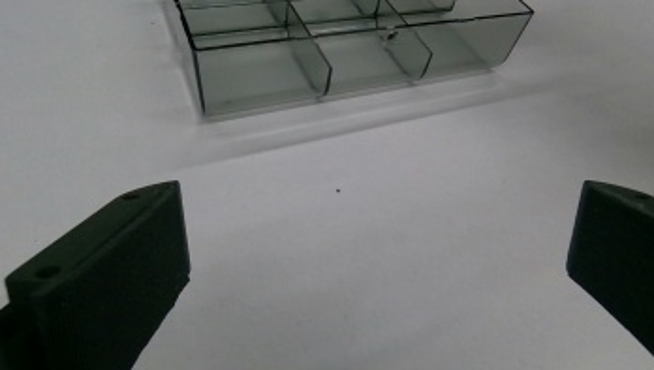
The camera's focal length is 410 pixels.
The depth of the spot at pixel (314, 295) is 15.5 centimetres.
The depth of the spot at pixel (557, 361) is 15.0 centimetres.
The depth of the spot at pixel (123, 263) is 6.8 centimetres.
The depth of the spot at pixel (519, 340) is 15.3 centimetres.
